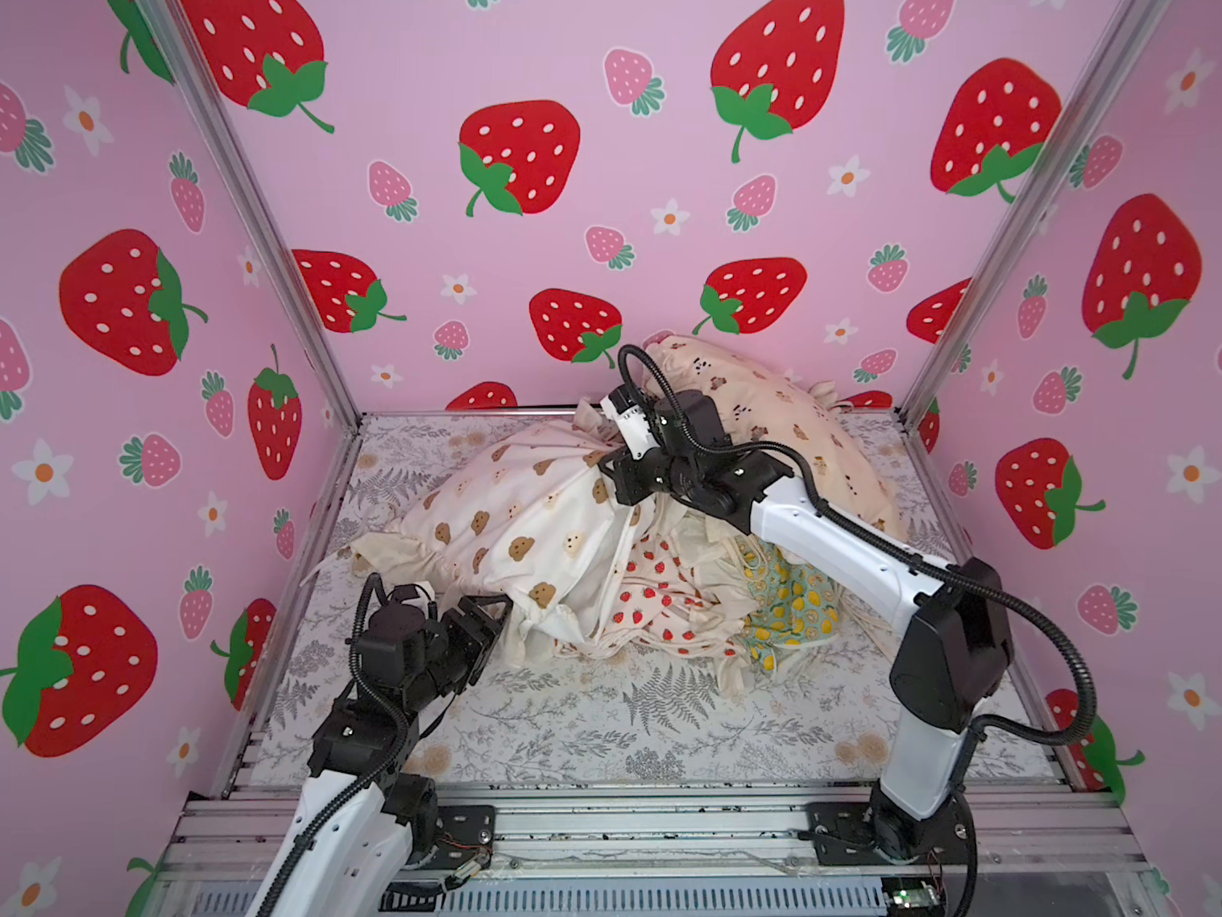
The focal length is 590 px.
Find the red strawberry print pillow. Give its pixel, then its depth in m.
(678, 591), 0.905 m
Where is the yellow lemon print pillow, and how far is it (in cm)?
(793, 602), 88.1 cm
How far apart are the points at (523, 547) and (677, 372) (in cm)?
44.7
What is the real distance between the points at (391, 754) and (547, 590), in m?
0.288
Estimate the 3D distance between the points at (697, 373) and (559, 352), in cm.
30.0
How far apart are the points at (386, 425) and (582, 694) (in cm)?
69.9
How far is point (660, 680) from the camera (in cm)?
89.1
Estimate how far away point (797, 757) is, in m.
0.822
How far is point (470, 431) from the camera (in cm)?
122.4
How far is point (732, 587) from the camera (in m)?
0.881
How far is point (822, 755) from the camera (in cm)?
82.3
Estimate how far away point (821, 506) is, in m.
0.556
